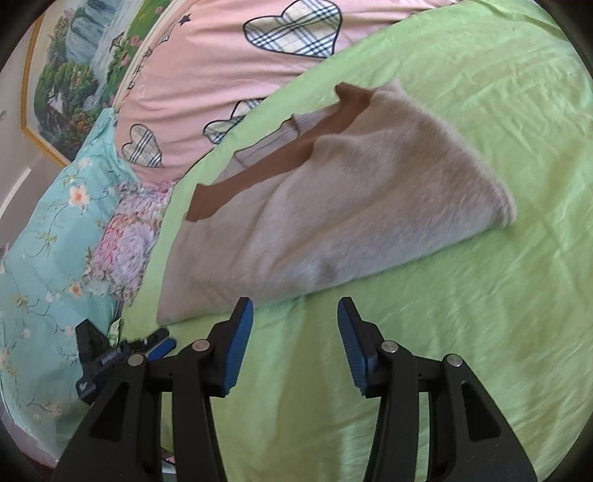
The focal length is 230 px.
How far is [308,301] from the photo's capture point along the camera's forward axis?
177 mm

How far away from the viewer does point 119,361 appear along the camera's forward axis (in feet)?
0.595

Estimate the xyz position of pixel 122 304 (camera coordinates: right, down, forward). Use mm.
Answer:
(-573, 200, 582)

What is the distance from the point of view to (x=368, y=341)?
80 mm

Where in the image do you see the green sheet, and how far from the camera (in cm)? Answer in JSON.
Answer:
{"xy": [482, 315], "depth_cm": 8.1}

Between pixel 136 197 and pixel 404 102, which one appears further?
pixel 136 197

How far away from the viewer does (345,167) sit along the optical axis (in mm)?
192

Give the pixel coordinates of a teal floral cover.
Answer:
(48, 230)

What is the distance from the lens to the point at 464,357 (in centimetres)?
7.7

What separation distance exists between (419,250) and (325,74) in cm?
40.5

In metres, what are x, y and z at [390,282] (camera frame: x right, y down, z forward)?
(0.059, 0.023, 0.132)

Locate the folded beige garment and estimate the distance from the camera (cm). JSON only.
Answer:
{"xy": [352, 208], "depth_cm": 17.0}

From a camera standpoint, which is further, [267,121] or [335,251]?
[267,121]

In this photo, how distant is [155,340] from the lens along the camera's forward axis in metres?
0.243

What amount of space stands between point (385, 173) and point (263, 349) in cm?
17.7

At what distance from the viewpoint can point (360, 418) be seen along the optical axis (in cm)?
9.7

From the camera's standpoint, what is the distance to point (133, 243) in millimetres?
602

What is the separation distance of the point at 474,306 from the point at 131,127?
0.845 meters

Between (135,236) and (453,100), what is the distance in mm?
823

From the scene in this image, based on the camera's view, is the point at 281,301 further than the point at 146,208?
No
